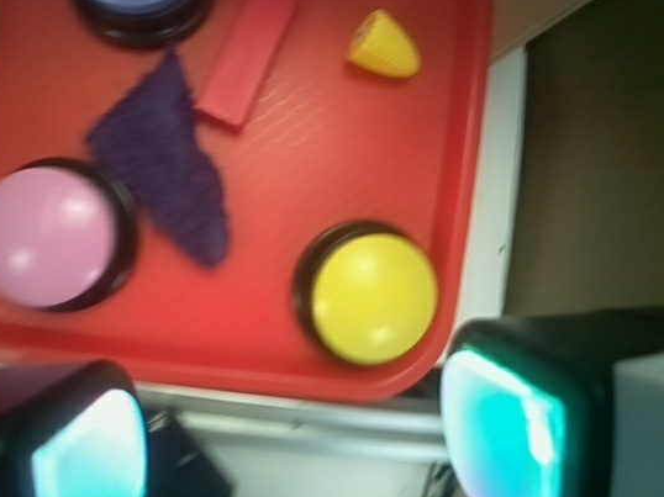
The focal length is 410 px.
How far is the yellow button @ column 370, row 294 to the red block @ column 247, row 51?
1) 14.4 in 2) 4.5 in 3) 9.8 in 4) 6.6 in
4) 6.6 in

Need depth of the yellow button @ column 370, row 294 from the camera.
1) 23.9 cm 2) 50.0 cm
1) 23.9 cm

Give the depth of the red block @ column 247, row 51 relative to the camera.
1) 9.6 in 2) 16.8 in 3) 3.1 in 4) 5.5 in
1) 9.6 in

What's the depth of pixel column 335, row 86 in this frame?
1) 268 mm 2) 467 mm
1) 268 mm

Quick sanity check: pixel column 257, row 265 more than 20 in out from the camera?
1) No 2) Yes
1) No

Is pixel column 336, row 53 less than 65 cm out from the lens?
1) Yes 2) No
1) Yes

